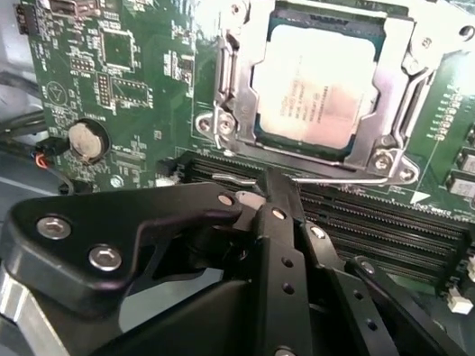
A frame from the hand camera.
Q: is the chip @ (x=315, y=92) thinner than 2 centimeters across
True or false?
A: false
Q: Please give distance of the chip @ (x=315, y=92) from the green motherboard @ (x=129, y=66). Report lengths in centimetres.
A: Best guess: 9.0 centimeters.
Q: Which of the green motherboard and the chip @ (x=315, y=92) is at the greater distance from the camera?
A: Farther: the green motherboard
